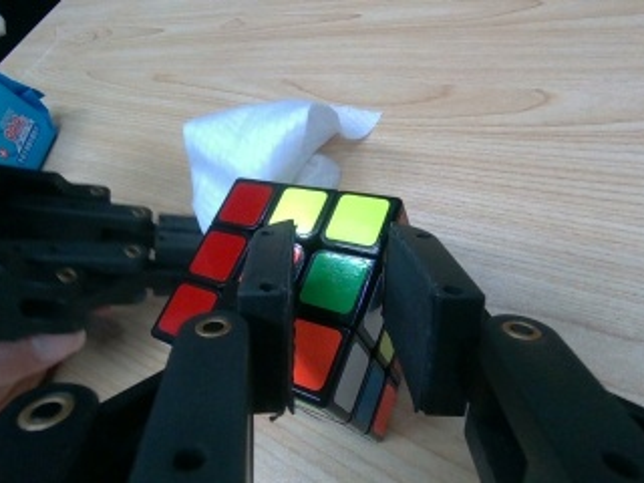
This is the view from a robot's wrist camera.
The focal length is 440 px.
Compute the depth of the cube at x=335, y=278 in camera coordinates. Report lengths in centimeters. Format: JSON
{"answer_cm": 9.3}
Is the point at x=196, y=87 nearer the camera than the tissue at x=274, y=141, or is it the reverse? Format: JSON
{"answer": "tissue at x=274, y=141"}
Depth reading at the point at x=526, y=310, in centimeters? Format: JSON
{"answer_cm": 14.6}
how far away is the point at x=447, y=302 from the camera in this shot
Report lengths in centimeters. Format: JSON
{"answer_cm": 7.1}
